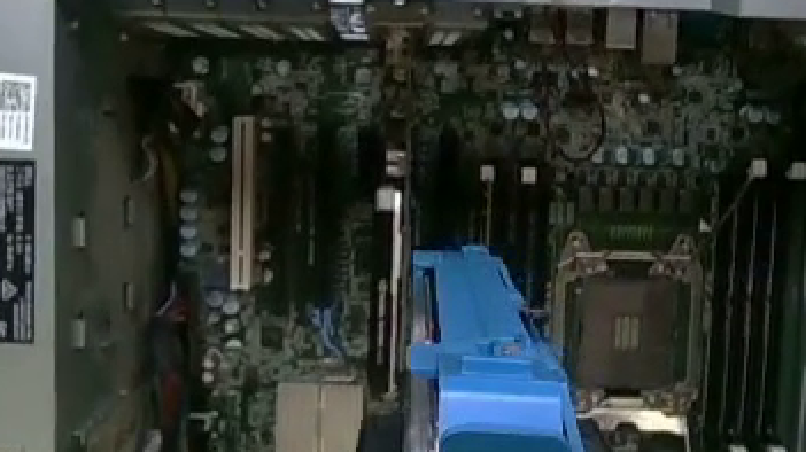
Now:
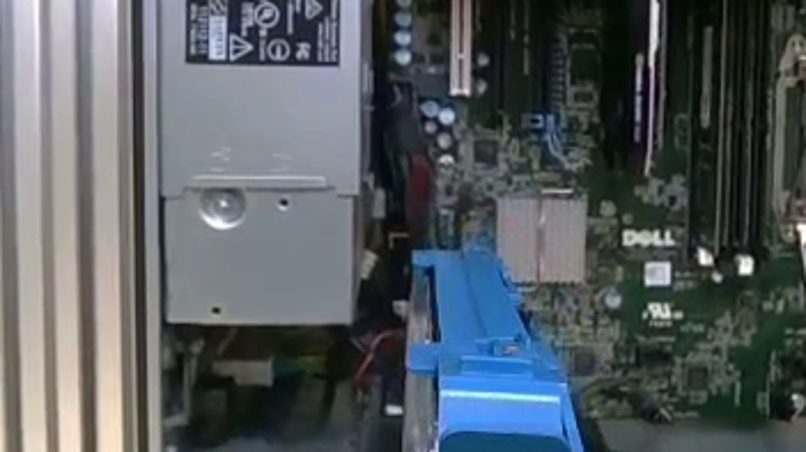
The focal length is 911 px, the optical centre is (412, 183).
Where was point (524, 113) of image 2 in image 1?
[308, 303]
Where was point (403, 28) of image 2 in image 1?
[188, 222]
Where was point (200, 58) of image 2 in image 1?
out of view
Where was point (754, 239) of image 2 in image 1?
hidden
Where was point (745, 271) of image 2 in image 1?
out of view
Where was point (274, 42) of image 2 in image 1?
out of view
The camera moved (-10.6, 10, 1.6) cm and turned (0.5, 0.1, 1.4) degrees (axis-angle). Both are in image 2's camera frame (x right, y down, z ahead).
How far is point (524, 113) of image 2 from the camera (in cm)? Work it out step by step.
Same point in image 1: (308, 303)
Lens distortion: small
Without the rotation = (308, 303) rotated by (-0.5, -0.1, -1.4) degrees = (309, 314)
Shift in x = 309 − 524 = -215 px
Pixels from centre = 309 − 412 = -103 px
Depth = (focal length × move right − pixels from centre × move ahead) ÷ shift = (911 × (-10.6) − (-103) × 1.6) ÷ (-215) = (-9656.6 − (-164.8)) ÷ (-215) = -9491.8 ÷ (-215) = 44.1 cm
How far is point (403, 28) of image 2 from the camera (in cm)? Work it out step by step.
Same point in image 1: (188, 222)
Lens distortion: small
Without the rotation = (188, 222) rotated by (-0.5, -0.1, -1.4) degrees = (187, 235)
Shift in x = 187 − 403 = -216 px
Pixels from centre = 187 − 412 = -225 px
Depth = (focal length × move right − pixels from centre × move ahead) ÷ shift = (911 × (-10.6) − (-225) × 1.6) ÷ (-216) = (-9656.6 − (-360)) ÷ (-216) = -9296.6 ÷ (-216) = 43.0 cm
